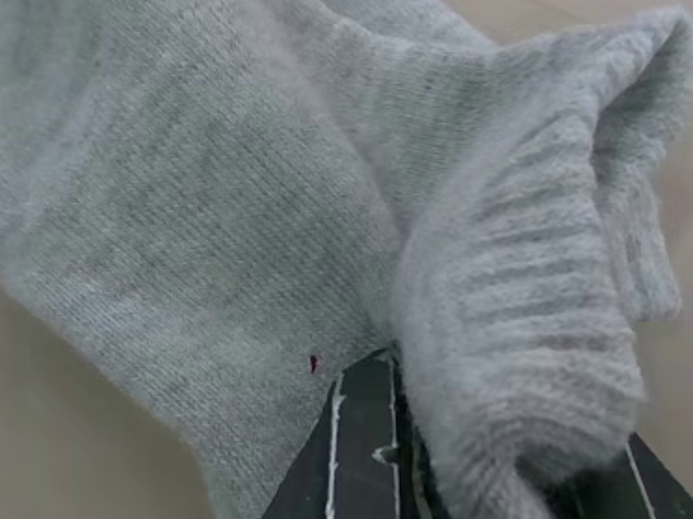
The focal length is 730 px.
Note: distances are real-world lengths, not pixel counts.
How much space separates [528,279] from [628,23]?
0.046m

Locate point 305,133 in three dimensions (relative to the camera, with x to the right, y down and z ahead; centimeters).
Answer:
(-0.6, -1.8, 10.3)

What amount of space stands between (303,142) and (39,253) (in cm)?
4.0

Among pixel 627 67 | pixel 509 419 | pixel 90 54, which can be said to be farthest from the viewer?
pixel 90 54

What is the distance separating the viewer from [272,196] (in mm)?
101

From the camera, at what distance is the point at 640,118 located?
3.81 inches

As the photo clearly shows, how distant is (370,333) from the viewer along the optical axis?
3.77 inches

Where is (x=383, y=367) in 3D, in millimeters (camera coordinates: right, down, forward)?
(4, 13, 84)

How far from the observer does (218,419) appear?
0.301 feet

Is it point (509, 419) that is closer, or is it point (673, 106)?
point (509, 419)

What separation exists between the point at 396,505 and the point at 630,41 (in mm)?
65

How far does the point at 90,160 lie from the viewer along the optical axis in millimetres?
105

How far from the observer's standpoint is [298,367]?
0.095m

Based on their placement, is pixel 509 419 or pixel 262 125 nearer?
pixel 509 419

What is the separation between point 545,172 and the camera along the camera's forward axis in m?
0.076

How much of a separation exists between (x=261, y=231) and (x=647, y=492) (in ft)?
0.198

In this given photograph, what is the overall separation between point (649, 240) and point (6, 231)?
0.091m

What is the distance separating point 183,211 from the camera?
0.102 metres

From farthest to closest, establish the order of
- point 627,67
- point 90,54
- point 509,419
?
point 90,54 > point 627,67 > point 509,419

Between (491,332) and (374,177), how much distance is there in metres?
0.044

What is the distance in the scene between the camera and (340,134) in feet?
0.350

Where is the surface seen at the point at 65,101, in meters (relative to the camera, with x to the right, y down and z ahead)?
(-0.041, -0.023, 0.110)

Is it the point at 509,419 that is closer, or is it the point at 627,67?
the point at 509,419
